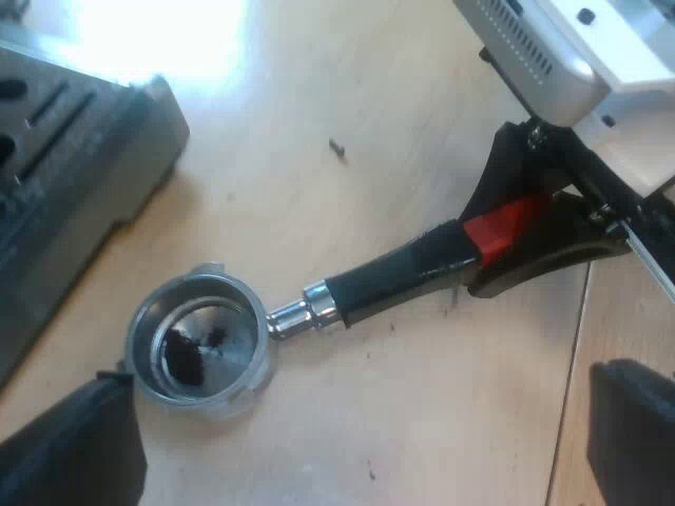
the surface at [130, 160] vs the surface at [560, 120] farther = The surface at [130, 160]
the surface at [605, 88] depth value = 21 cm
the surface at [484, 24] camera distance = 24 cm
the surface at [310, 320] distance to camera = 30 cm
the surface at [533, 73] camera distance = 23 cm
